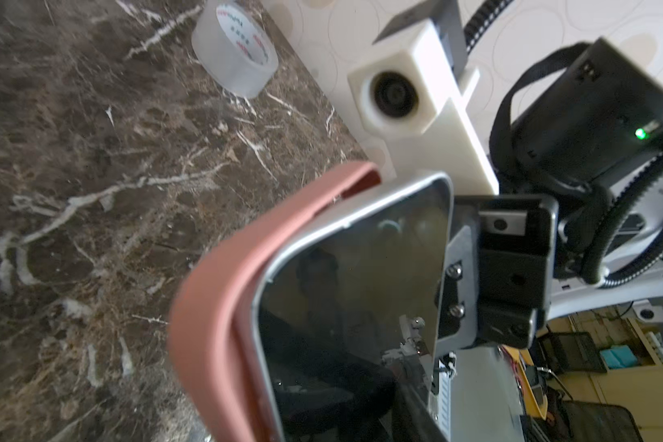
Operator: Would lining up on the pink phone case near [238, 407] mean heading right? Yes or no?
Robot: No.
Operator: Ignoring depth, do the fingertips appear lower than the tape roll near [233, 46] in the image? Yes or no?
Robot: Yes.
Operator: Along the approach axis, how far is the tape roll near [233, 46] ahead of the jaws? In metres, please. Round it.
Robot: 0.31 metres.
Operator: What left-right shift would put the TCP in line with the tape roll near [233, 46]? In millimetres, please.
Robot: Left: 107 millimetres.
